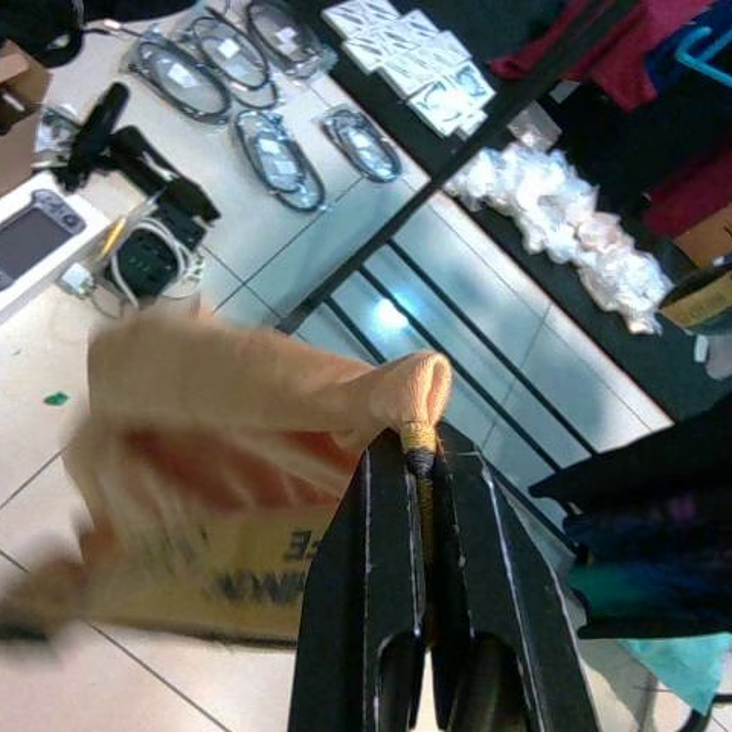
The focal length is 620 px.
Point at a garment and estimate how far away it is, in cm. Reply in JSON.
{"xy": [699, 548], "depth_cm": 86.0}
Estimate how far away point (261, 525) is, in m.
0.15
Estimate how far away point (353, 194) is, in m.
1.23
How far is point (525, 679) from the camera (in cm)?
6.5
